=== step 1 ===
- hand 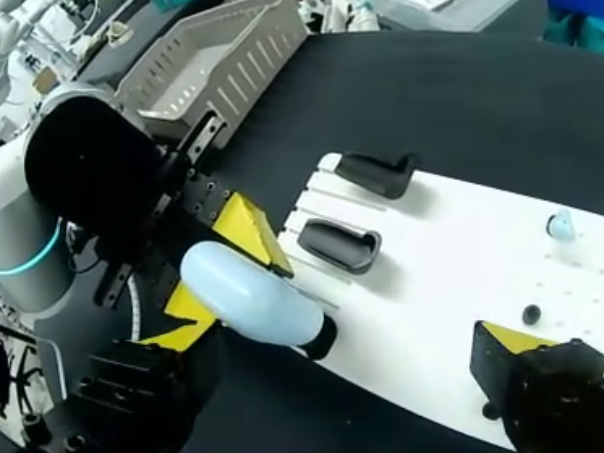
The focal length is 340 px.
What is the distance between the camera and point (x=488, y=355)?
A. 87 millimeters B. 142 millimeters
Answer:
A
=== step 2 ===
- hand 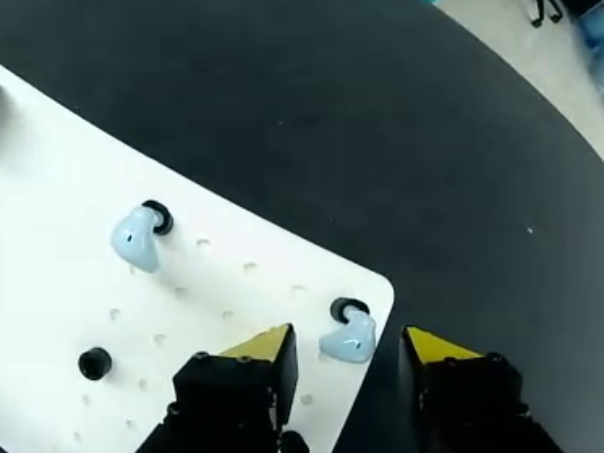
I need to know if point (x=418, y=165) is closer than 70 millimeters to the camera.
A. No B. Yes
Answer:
A
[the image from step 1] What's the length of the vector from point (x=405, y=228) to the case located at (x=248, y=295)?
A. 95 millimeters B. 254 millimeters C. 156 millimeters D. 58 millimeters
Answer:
C
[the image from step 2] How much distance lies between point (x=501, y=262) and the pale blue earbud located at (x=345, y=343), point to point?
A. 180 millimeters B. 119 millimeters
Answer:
B
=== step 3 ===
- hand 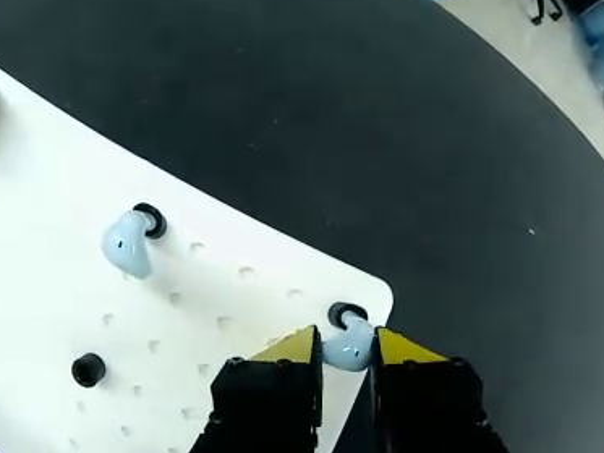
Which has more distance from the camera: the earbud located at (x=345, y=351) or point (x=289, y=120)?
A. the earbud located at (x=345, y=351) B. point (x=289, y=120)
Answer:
B
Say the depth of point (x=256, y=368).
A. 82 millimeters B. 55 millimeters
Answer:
A
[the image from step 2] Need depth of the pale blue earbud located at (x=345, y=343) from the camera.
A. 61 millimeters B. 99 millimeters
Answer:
B
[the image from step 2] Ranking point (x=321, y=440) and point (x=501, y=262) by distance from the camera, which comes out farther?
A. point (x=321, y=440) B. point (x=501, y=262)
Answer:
B
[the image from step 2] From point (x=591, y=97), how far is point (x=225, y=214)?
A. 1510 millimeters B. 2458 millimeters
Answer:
B
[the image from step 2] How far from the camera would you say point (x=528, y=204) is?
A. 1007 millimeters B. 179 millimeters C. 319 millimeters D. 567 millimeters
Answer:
B
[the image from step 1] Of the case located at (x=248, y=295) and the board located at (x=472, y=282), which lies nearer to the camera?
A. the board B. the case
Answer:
B
